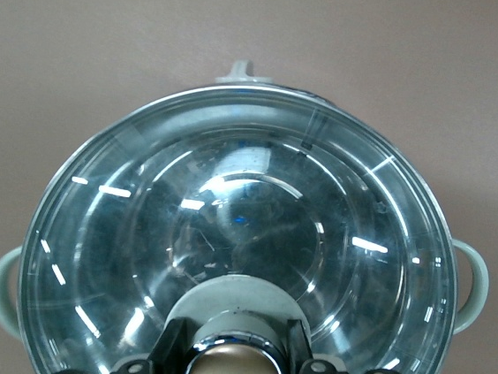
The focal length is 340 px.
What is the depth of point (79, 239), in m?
0.204
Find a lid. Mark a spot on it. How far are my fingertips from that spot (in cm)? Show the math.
Where the fingertips would meet: pixel (235, 337), depth ≈ 16.4 cm
Lid: pixel (252, 179), depth ≈ 24.0 cm
Ahead = object depth - fingertip depth = 24.0 - 16.4 = 7.6 cm
Right of the fingertips ≈ 0.7 cm
Down from the fingertips ≈ -8.2 cm
Straight-line distance = sqrt(ahead^2 + right^2 + down^2) = sqrt(7.6^2 + 0.7^2 + (-8.2)^2) = 11.2 cm
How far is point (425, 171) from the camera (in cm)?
32.3
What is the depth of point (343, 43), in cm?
29.8
